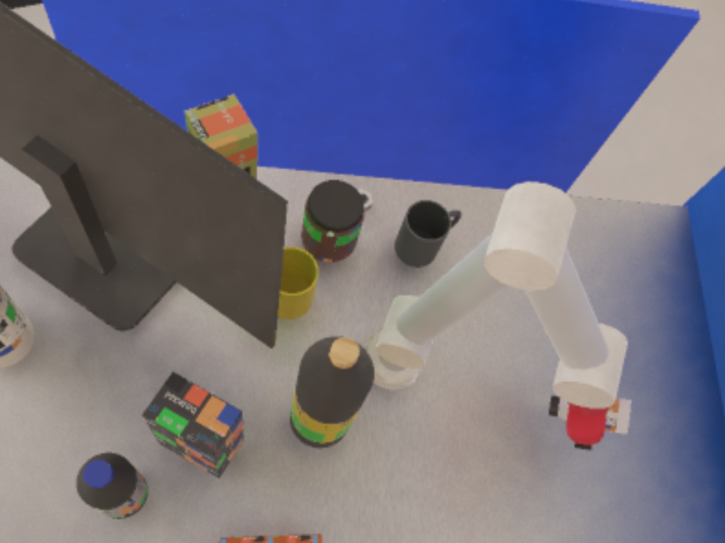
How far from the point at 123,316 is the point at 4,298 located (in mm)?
172

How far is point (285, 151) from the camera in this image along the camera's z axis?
69.15 inches

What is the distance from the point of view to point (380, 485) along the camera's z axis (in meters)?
1.005

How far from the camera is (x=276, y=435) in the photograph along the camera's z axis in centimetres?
101.5

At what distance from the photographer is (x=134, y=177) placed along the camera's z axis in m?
0.769

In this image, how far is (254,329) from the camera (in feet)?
3.059

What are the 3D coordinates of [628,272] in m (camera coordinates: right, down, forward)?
(0.460, 0.001, 1.216)

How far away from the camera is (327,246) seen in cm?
108.9

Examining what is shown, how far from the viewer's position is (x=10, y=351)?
973 millimetres

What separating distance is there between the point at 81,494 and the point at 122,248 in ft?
1.287

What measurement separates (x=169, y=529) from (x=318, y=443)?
226 mm

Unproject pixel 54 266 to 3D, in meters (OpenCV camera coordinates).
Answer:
(-0.448, -0.006, 1.065)

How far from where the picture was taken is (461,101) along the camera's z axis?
157.7cm

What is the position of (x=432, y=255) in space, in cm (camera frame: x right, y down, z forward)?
(11.1, -2.5, 113.3)

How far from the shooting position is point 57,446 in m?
0.969
